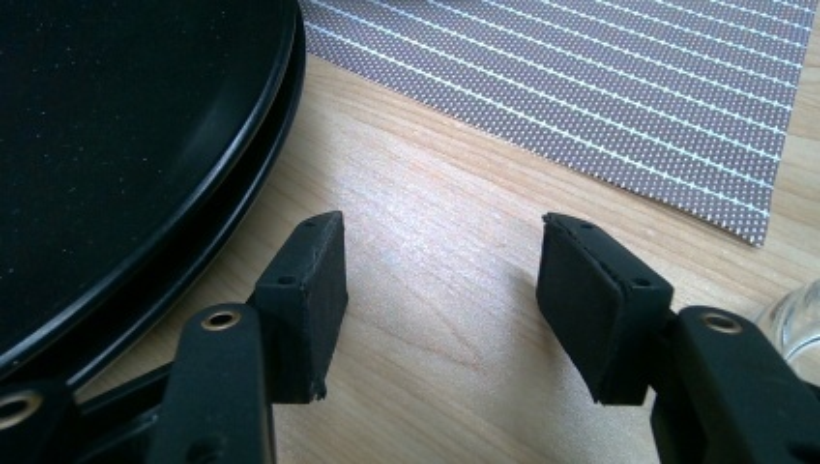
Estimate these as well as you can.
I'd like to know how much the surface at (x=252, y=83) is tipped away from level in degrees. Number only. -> 34
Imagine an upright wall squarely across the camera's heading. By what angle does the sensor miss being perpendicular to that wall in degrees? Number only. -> 30
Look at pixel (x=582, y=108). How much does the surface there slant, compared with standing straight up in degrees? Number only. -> 90
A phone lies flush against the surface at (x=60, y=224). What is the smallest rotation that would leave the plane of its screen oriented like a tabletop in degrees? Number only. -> 5
